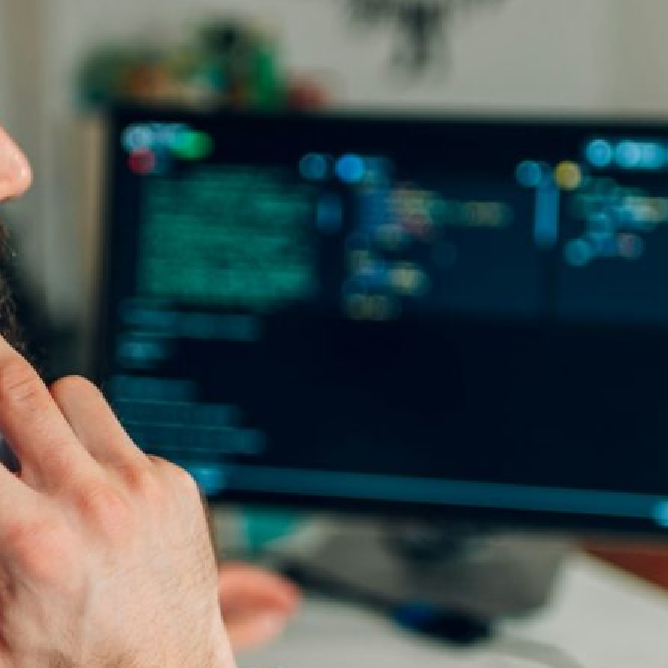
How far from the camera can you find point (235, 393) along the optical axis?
4.25 feet

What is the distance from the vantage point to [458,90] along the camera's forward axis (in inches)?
151

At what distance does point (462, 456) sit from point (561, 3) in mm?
2896

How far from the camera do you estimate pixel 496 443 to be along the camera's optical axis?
1.27 m

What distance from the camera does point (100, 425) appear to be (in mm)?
760

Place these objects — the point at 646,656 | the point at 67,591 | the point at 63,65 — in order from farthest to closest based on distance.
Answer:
1. the point at 63,65
2. the point at 646,656
3. the point at 67,591

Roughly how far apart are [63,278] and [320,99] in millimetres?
793

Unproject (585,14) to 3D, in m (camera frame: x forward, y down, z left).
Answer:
(3.96, -0.92, -0.72)

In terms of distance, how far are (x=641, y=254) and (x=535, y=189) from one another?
112 mm

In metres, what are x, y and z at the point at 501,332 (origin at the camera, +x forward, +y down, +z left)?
(1.26, 0.00, -0.15)

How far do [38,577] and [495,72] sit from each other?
11.0 ft

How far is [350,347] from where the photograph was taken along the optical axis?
1.28 metres

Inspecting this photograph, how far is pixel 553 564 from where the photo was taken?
137cm

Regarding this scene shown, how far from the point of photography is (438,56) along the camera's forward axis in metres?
3.80

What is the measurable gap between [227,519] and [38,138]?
2138 mm

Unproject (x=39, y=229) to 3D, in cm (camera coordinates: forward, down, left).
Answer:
(340, -26, 73)

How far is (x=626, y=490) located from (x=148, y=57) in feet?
8.04

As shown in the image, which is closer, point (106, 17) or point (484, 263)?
point (484, 263)

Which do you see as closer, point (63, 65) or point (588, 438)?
point (588, 438)

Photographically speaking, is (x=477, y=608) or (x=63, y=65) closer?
(x=477, y=608)

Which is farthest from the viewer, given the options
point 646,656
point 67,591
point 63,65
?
point 63,65

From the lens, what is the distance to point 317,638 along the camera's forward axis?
1.23 m

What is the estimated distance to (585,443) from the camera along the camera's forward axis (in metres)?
1.25
